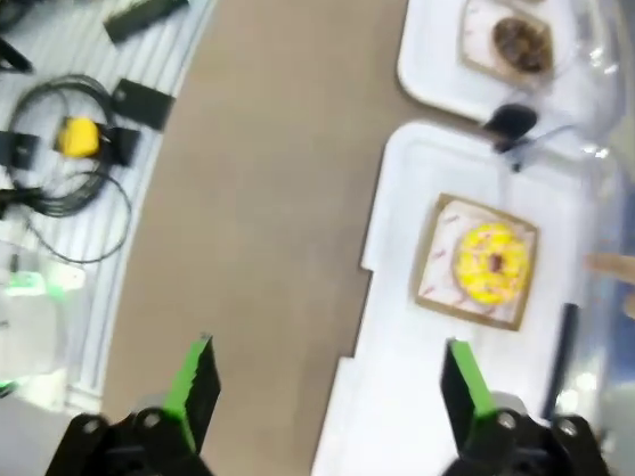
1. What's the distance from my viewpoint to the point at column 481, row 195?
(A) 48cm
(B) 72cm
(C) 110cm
A
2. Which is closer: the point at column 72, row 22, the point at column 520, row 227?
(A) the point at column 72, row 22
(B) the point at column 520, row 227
B
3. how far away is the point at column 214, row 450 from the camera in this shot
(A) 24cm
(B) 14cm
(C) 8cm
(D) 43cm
D
